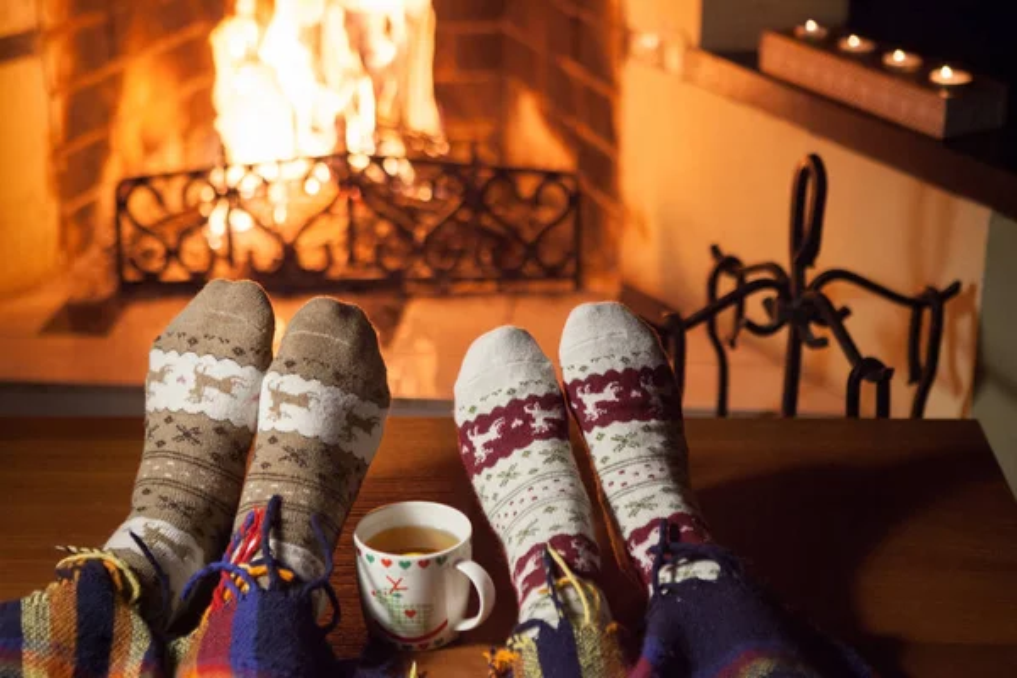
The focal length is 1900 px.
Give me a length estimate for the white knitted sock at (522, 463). Probably 0.22 m.
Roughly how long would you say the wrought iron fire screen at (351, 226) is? It comes to about 0.59 m.
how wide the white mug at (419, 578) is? Something like 0.10 m.
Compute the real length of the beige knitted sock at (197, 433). Roughly 0.26 m at its longest.
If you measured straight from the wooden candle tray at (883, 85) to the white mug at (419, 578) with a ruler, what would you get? Close to 0.89 m.
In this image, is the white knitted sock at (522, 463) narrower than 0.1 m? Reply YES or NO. YES.
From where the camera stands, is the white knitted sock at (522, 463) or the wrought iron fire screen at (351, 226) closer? The white knitted sock is in front.
